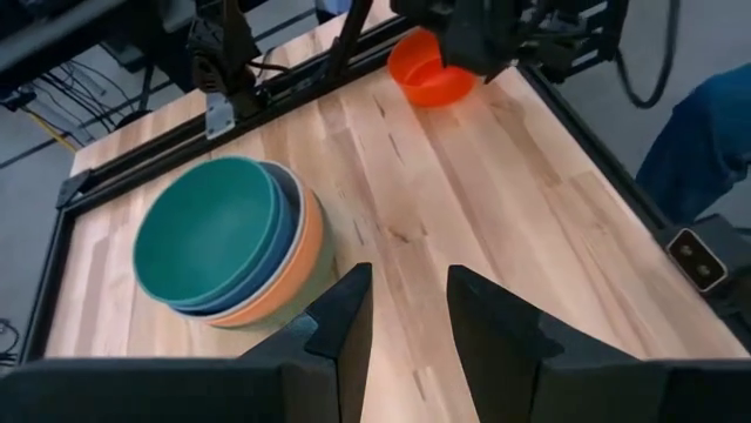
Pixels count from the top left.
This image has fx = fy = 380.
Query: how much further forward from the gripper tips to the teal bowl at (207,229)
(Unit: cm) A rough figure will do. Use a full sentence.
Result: Projected onto the approach axis, the distance from the fingertips to the teal bowl at (207,229) comes to 27 cm.
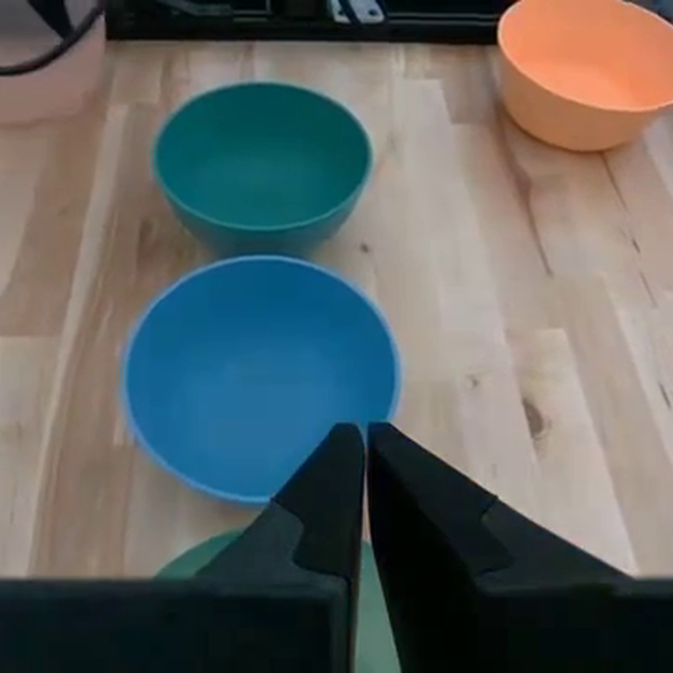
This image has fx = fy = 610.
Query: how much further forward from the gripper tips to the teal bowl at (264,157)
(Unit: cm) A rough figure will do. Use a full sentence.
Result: Projected onto the approach axis, the distance from the fingertips to the teal bowl at (264,157) comes to 40 cm.
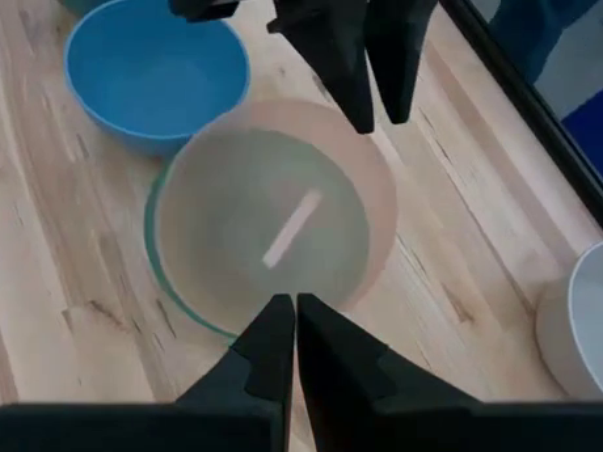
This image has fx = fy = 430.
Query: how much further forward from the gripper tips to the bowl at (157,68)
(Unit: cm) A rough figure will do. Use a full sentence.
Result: Projected onto the approach axis, the distance from the fingertips to the bowl at (157,68) comes to 35 cm.
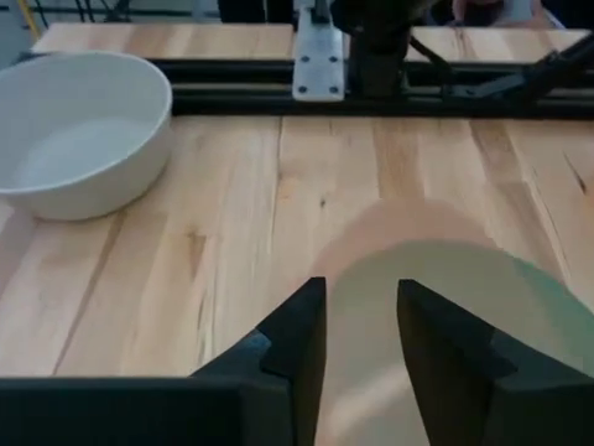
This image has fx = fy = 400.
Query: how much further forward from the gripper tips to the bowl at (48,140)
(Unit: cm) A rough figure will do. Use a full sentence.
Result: Projected onto the approach axis, the distance from the fingertips to the bowl at (48,140) comes to 29 cm.
